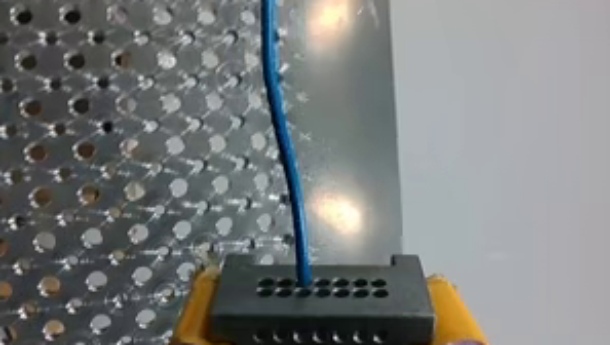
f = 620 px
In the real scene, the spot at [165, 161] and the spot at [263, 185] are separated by 1.9 inches, point to point.
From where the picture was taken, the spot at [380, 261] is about 12.4 inches away.
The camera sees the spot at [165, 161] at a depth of 11.4 inches.
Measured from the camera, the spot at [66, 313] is 11.0 inches away.
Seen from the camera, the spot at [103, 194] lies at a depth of 11.1 inches.
